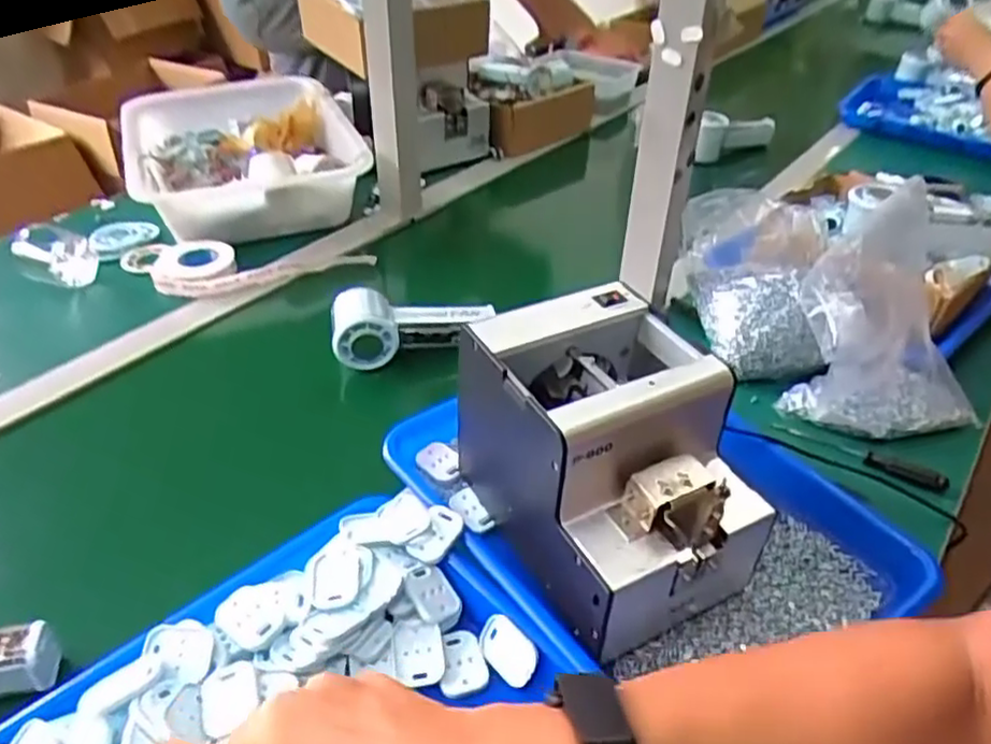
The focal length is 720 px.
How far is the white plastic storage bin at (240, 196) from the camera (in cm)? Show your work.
Opposite edges: (125, 188), (372, 152)
Actual span ≈ 30.7 cm
Span in pixels = √((372 - 125)² + (188 - 152)²) = 250 px
Depth = focal length · actual span / span in pixels = 720 · 30.7 / 250 = 88.4 cm
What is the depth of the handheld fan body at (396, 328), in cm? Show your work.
Opposite edges: (337, 295), (494, 316)
Actual span ≈ 14.7 cm
Span in pixels = √((494 - 337)² + (316 - 295)²) = 158 px
Depth = focal length · actual span / span in pixels = 720 · 14.7 / 158 = 67.0 cm
